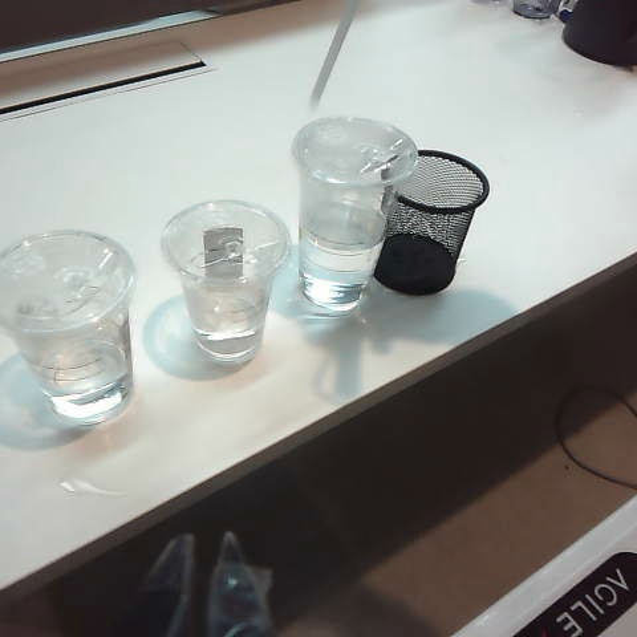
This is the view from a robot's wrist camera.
Q: find the forward offset of the small cup located at [226, 248] from the fingertips along the gripper's axis
Use a full sentence.
A: For the fingertips to be even with the small cup located at [226, 248], the arm must advance 0.356 metres.
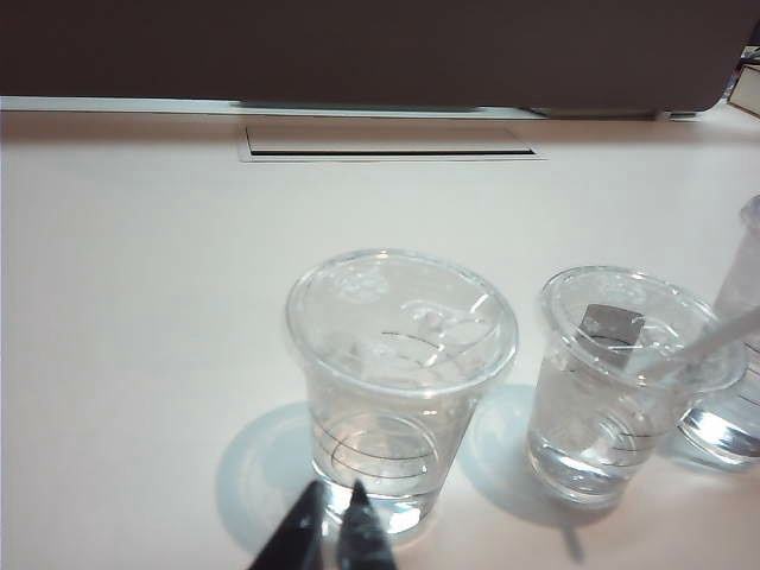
Q: find the forward offset of the small cup located at [401, 335] from the fingertips along the gripper's axis
Use a full sentence.
A: For the fingertips to be even with the small cup located at [401, 335], the arm must advance 0.115 metres.
